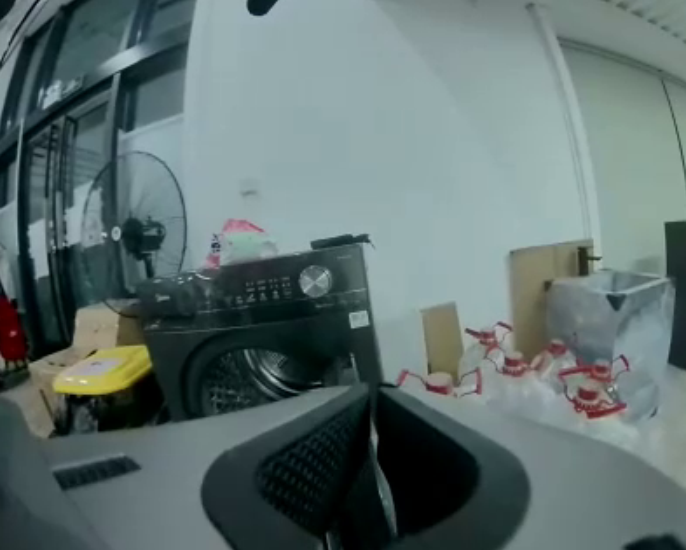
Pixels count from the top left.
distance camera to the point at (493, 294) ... 4.4 ft
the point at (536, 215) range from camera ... 4.2 ft
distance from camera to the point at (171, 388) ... 2.1 ft
